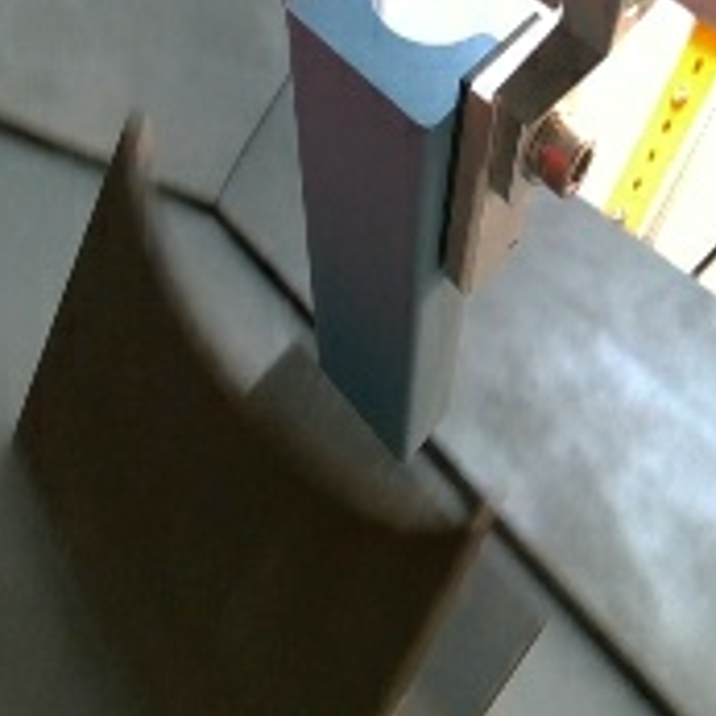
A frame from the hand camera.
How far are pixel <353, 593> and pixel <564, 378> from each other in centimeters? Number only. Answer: 28.7
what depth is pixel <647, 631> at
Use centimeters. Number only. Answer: 30.4
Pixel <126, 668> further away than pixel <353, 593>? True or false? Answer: True.
